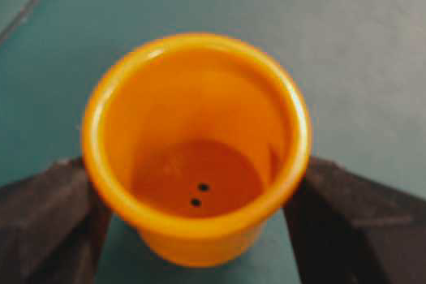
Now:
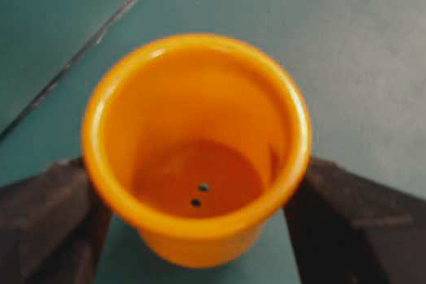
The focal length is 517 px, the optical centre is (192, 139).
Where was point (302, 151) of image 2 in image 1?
moved
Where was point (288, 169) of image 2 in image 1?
moved
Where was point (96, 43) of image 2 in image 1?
[23, 22]
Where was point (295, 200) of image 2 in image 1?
on the gripper
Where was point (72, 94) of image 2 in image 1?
out of view
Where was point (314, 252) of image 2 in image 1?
on the gripper
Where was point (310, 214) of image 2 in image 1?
on the gripper
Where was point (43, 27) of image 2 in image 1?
out of view
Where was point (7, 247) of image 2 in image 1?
on the gripper
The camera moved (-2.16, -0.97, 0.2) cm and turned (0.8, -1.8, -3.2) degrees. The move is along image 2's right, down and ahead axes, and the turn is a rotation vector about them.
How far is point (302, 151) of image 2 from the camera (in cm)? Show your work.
Same point in image 1: it moved, so can't triangulate
Depth ≈ 12.1 cm
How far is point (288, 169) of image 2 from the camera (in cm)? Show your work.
Same point in image 1: it moved, so can't triangulate
Depth ≈ 12.0 cm
